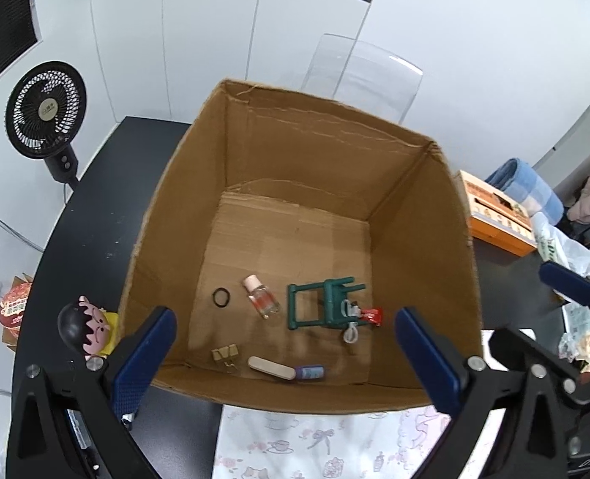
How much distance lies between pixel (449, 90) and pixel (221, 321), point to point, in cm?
133.7 centimetres
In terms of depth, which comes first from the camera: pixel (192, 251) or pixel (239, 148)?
pixel (192, 251)
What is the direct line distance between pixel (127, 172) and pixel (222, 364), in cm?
38.6 centimetres
